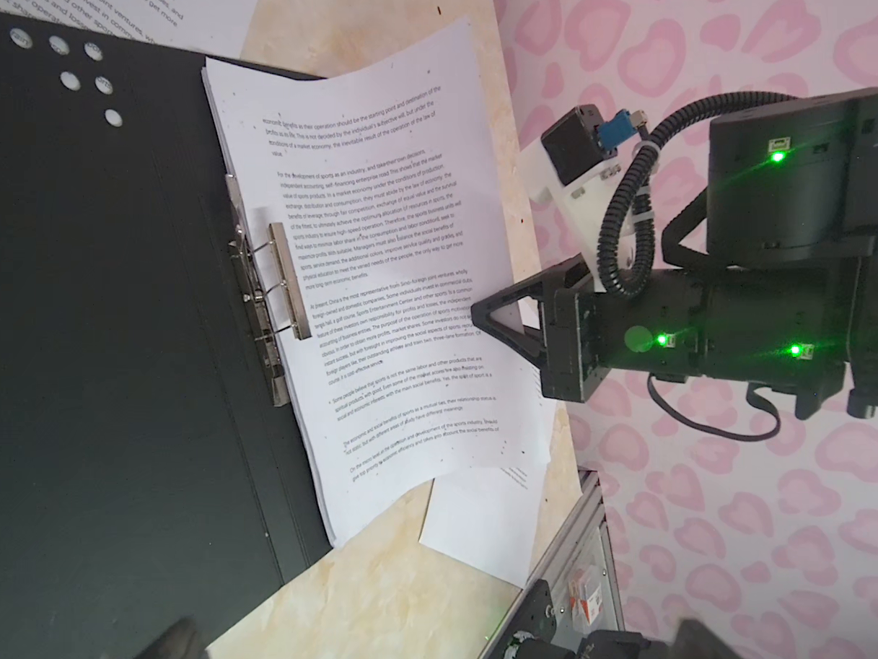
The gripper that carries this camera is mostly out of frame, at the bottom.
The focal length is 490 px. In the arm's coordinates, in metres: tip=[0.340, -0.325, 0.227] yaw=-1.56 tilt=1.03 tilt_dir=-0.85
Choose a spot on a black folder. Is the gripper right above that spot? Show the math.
Black folder: pixel (35, 480)
Going straight down, the gripper lands at: (64, 530)
Gap right in the picture ≈ -0.013 m
Gap up in the picture ≈ 0.023 m
Picture right, in the arm's axes = (cos(yaw), sin(yaw)) = (cos(-1.56), sin(-1.56)) = (0.011, -1.000)
Picture up, in the arm's axes = (-sin(yaw), cos(yaw)) = (1.000, 0.011)
Move = gap right × picture right + gap up × picture up = -0.013 × (0.011, -1.000) + 0.023 × (1.000, 0.011) = (0.023, 0.013) m
New position = tip + move = (0.340, -0.325) + (0.023, 0.013) = (0.363, -0.312) m
Distance to move = √(0.023² + 0.013²) = 0.026 m
Lined up (within 0.02 m)? 0.026 ≥ 0.02, so no
